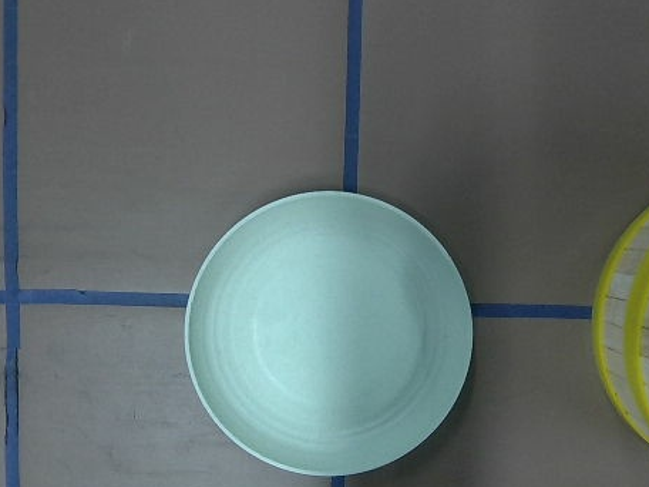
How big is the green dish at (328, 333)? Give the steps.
True span: about 20.1 cm
Edges: (185, 333), (471, 333)
Span in pixels = 471 - 185 = 286 px
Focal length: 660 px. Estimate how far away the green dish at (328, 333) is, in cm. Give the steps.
Distance from the camera = focal length * true span / span in pixels = 660 * 20.1 / 286 = 46.4 cm
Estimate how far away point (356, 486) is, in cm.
49.7
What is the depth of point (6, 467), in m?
0.50
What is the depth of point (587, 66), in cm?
47.1
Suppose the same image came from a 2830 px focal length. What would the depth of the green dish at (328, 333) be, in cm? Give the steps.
Distance from the camera = focal length * true span / span in pixels = 2830 * 20.1 / 286 = 198.9 cm
